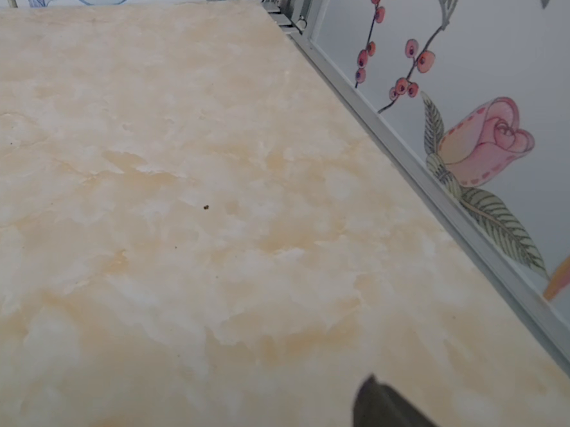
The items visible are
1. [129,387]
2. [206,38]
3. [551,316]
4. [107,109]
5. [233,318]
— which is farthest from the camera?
[206,38]

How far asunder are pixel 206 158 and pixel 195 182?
0.024 meters

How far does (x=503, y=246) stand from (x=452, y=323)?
13.0 cm

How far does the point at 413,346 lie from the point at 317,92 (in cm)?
20.6

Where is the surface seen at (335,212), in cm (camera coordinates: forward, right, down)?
(28.2, 2.6, -0.1)

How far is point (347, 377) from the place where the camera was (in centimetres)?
21.4

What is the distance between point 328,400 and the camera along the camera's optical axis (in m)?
0.204

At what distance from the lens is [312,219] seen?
273 mm

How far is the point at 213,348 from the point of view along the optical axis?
20.1 cm

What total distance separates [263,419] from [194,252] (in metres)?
0.082

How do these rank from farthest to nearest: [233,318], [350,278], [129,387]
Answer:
[350,278] → [233,318] → [129,387]

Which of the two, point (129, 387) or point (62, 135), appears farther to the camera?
point (62, 135)

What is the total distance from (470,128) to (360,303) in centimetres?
19.5

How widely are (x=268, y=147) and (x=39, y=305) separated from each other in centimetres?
18.1

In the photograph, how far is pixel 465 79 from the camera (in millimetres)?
376

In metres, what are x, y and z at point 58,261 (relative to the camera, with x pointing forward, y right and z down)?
(0.202, -0.115, 0.024)

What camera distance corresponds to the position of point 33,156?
24.2 cm

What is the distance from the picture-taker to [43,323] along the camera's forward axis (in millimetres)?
180

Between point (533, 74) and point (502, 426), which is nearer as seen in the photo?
point (502, 426)

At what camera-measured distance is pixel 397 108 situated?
43.8cm

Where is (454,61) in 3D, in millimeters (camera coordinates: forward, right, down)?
(383, 124, -112)

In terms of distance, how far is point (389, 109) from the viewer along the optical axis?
1.464ft

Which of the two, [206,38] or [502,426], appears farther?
[206,38]
